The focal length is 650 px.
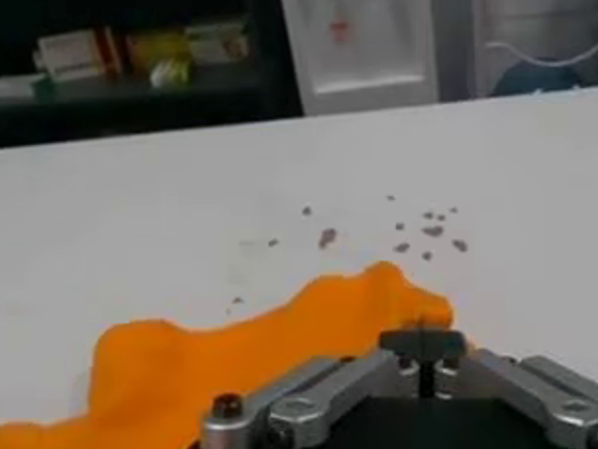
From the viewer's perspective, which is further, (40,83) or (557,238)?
(40,83)

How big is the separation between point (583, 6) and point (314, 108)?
0.78 meters

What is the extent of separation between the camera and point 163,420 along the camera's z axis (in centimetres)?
25.5

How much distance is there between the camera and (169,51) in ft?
5.33

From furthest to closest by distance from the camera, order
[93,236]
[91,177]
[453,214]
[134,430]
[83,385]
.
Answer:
[91,177] > [93,236] > [453,214] > [83,385] > [134,430]

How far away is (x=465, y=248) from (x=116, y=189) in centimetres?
23.1

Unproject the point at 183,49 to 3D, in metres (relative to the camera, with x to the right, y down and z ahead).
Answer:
(-0.279, -0.431, 1.615)

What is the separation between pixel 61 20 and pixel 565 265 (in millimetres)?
1699

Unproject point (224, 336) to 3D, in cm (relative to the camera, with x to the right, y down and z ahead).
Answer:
(-3.0, 4.7, 28.4)

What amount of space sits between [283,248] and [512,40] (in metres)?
1.49

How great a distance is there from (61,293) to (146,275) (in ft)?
0.14

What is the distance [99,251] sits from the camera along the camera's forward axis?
14.60 inches

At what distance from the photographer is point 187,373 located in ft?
0.89

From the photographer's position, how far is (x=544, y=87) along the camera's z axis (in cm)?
146.9

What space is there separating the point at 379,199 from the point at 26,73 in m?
1.69

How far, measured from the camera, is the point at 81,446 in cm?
25.4

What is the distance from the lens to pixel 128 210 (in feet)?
1.32

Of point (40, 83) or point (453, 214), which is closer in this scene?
point (453, 214)

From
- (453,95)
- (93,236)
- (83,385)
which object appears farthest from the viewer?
(453,95)

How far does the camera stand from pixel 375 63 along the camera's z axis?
1347mm

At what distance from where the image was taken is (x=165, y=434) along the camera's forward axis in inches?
9.87

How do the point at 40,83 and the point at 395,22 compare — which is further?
the point at 40,83

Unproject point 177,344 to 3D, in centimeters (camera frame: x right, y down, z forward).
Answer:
(-5.0, 5.0, 28.3)
